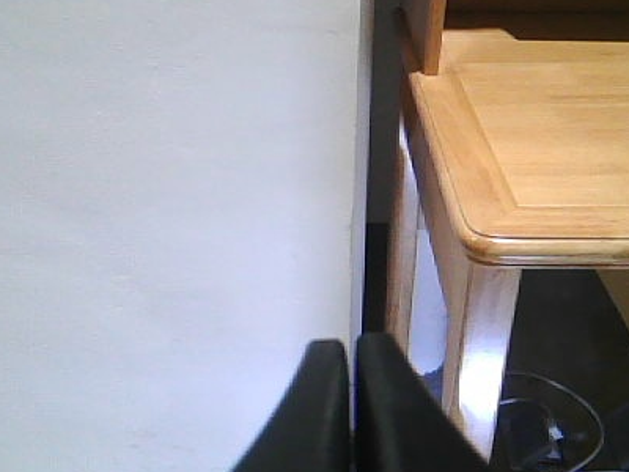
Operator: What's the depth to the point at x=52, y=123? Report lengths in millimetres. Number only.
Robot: 782
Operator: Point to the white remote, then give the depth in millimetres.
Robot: No white remote in this image
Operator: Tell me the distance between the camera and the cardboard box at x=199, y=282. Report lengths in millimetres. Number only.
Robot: Not in frame
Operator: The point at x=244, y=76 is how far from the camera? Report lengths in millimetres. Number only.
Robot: 757
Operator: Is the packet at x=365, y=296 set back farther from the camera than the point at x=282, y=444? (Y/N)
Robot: Not in this picture
